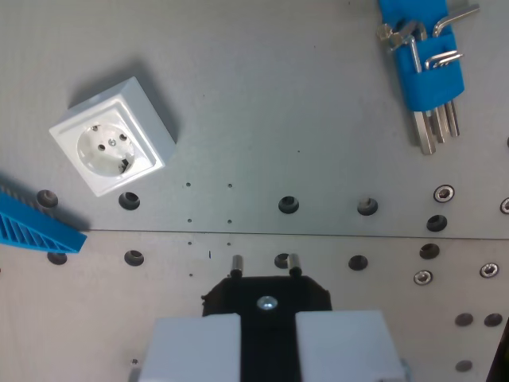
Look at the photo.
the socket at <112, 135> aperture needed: 7.3 cm
